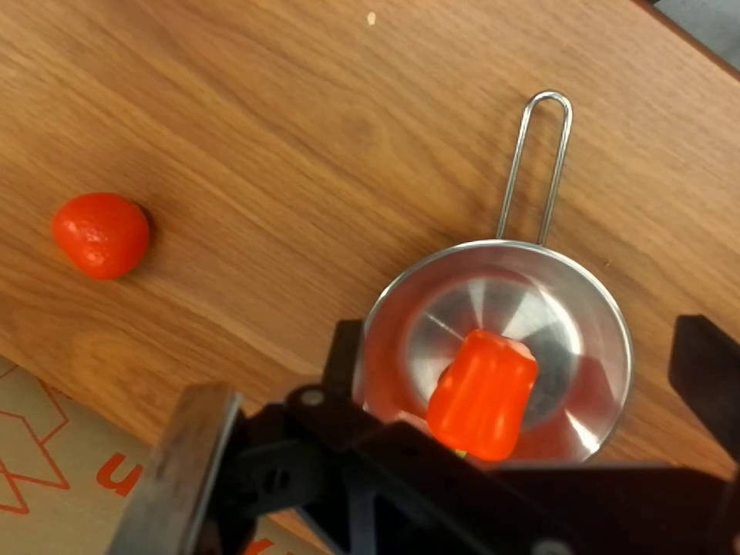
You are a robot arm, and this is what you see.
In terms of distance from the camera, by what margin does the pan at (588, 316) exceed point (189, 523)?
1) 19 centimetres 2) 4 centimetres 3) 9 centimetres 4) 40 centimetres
1
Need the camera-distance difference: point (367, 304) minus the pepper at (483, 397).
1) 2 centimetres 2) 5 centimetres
2
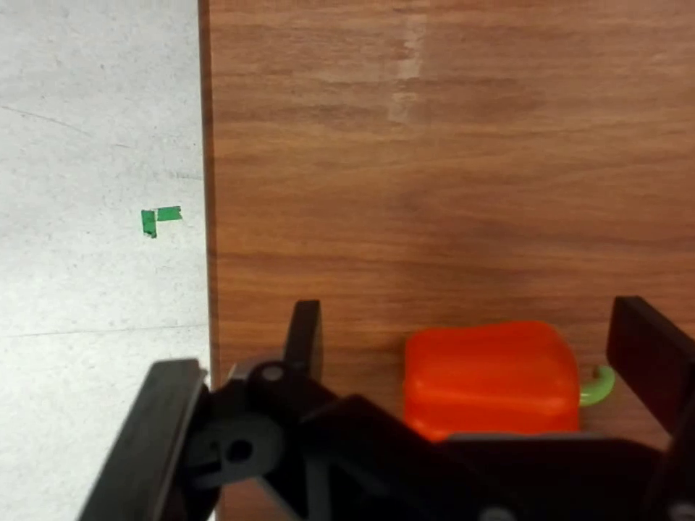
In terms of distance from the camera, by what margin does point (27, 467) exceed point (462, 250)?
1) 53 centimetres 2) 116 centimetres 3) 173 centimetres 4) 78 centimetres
4
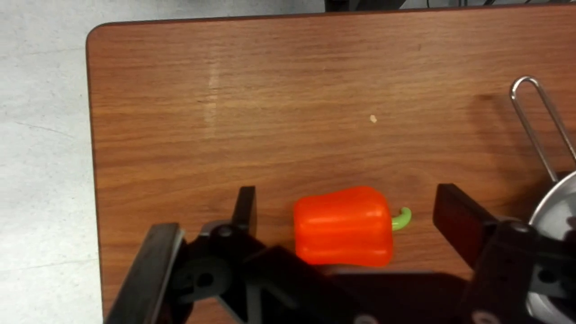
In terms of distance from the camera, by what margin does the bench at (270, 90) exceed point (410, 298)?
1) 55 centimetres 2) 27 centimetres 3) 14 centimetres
3
